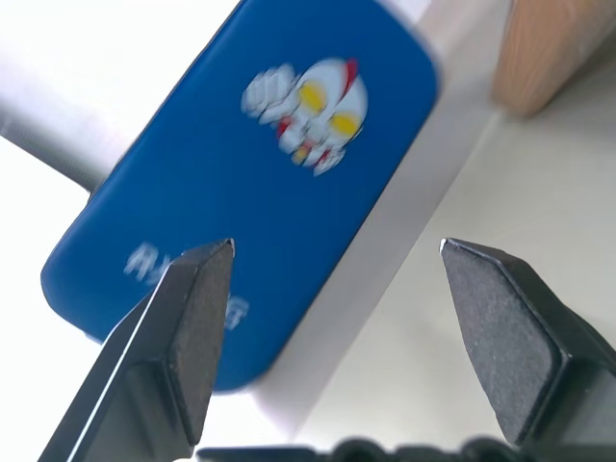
Does the gap between the lens and point x=175, y=372 exceed 15 centimeters? no
What is the Euclidean distance between point x=118, y=369 and point x=563, y=310? 7.8 centimeters
quick q: point x=118, y=369 under 10 centimeters from the cam? yes
Depth estimate for point x=513, y=373, please. 7.2 centimeters
Determine whether point x=219, y=251 is positioned farther from the camera than point x=563, y=310. yes
